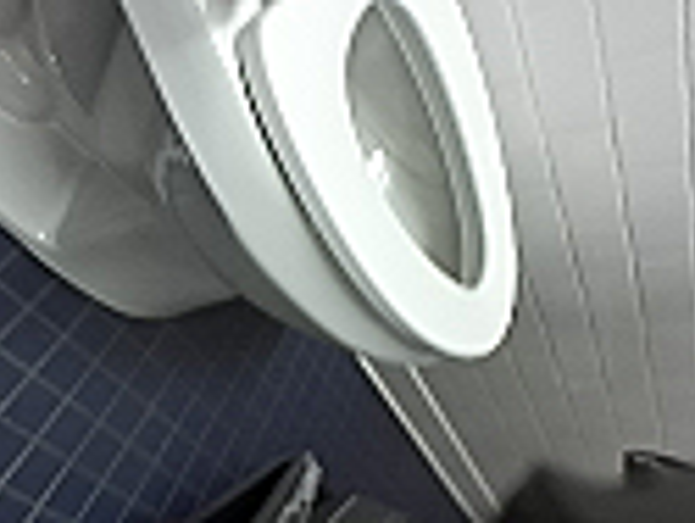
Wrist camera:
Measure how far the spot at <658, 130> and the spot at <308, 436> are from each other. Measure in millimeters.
748 millimeters.

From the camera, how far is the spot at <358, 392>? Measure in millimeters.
1092 millimeters.

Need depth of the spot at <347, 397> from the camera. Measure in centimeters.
105.1 centimeters.

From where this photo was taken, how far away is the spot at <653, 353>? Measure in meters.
0.765 meters.

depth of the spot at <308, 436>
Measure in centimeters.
93.2 centimeters.

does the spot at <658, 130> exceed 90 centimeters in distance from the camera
No.

